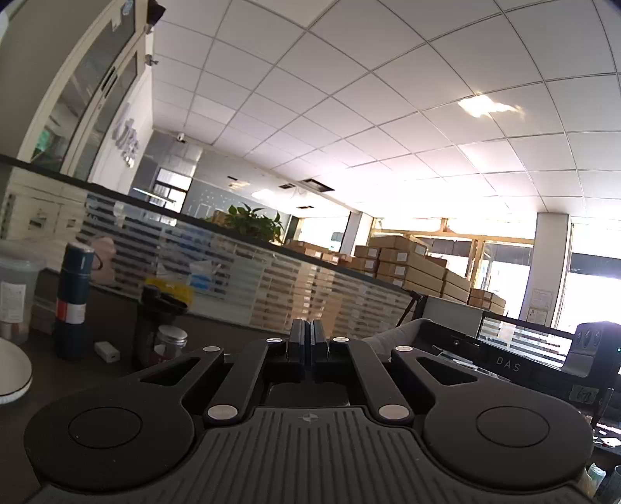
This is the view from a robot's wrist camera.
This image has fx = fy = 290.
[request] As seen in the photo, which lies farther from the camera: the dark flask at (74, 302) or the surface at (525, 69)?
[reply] the surface at (525, 69)
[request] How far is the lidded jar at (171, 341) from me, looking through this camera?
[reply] approx. 468 mm
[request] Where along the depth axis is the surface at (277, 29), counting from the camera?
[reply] approx. 1677 mm
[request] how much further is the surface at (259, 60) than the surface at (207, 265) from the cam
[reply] approx. 1464 mm
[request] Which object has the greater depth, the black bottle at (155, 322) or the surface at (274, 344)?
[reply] the black bottle at (155, 322)
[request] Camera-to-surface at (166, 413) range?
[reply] approx. 56 mm
